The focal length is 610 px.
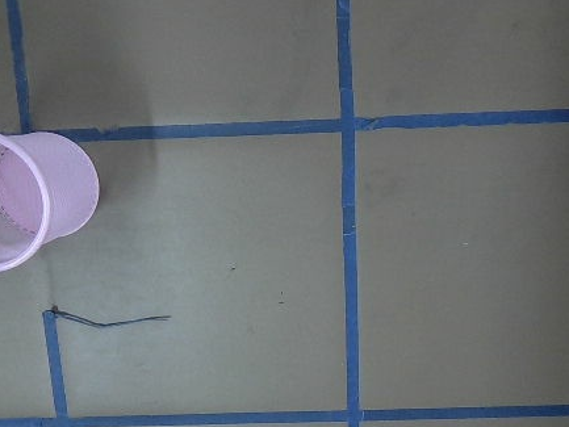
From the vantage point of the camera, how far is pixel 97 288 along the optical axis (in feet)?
1.642

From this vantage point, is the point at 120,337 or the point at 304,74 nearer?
the point at 304,74

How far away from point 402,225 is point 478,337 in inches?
4.42

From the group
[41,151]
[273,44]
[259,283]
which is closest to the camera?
[41,151]

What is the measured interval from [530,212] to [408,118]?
0.120 metres

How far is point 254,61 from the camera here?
464 millimetres

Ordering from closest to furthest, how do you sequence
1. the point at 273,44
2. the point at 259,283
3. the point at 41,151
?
the point at 41,151
the point at 273,44
the point at 259,283

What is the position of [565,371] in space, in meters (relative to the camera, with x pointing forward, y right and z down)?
(0.486, 0.230, 0.129)

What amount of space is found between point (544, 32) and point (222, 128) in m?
0.249

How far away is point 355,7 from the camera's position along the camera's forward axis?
0.453 m

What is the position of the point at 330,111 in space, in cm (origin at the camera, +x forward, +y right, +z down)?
(46.6, 3.5, -7.8)

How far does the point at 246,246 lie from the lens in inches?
19.17

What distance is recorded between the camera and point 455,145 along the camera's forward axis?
0.463 m

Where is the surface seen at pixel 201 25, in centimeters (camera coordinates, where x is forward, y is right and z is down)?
(46.2, -6.1, -13.9)

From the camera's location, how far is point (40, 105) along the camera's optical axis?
479 mm

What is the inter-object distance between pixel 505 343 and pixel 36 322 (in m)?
0.384

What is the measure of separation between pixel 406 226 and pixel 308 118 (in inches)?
4.46

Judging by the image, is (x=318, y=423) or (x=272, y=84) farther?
(x=318, y=423)

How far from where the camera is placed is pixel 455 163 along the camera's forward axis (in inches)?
18.34

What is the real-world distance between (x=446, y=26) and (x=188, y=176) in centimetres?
22.4

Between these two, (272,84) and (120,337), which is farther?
(120,337)

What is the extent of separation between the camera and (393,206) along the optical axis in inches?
18.66

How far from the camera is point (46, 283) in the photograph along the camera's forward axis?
1.649 feet
